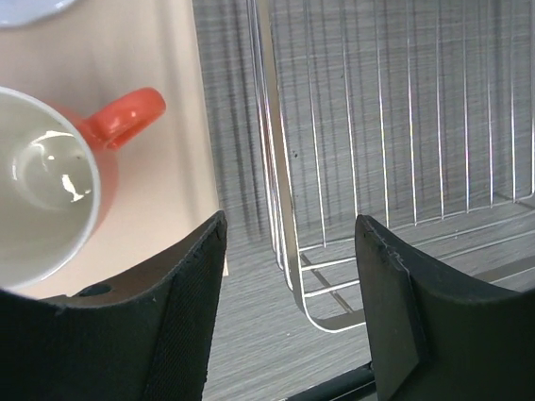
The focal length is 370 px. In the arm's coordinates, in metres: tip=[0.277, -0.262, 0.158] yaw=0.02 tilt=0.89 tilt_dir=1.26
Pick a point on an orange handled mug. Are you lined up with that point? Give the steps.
Orange handled mug: pixel (58, 158)
Where the gripper would land if it went straight down: (225, 191)
Offset right in the picture ≈ -0.107 m
Offset up in the picture ≈ 0.025 m
Picture right, in the arm's axes = (cos(yaw), sin(yaw)) = (cos(0.02), sin(0.02)) = (1.000, 0.020)
Picture up, in the arm's axes = (-sin(yaw), cos(yaw)) = (-0.020, 1.000)
Move = offset right * picture right + offset up * picture up = -0.107 * (1.000, 0.020) + 0.025 * (-0.020, 1.000) = (-0.107, 0.023) m
Target = tip + move = (0.277, -0.262) + (-0.107, 0.023) = (0.170, -0.239) m
Distance to move = sqrt((-0.107)^2 + 0.023^2) = 0.109 m
Lined up (within 0.02 m)? 0.109 >= 0.02, so no
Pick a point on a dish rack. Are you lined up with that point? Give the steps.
Dish rack: pixel (428, 77)
Where the gripper would land if it went straight down: (225, 191)
Offset right in the picture ≈ 0.186 m
Offset up in the picture ≈ 0.099 m
Picture right, in the arm's axes = (cos(yaw), sin(yaw)) = (cos(0.02), sin(0.02)) = (1.000, 0.020)
Picture up, in the arm's axes = (-sin(yaw), cos(yaw)) = (-0.020, 1.000)
Move = offset right * picture right + offset up * picture up = 0.186 * (1.000, 0.020) + 0.099 * (-0.020, 1.000) = (0.184, 0.103) m
Target = tip + move = (0.277, -0.262) + (0.184, 0.103) = (0.461, -0.159) m
Distance to move = sqrt(0.184^2 + 0.103^2) = 0.211 m
Lined up (within 0.02 m)? 0.211 >= 0.02, so no
